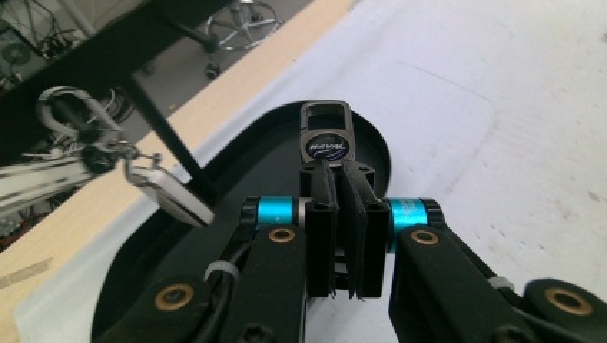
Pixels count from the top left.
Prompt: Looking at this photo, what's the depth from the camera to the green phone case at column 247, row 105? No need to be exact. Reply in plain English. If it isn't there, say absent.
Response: absent

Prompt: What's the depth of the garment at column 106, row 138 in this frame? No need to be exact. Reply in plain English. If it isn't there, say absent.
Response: absent

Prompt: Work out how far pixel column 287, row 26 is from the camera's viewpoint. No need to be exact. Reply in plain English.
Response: About 468 mm from the camera.

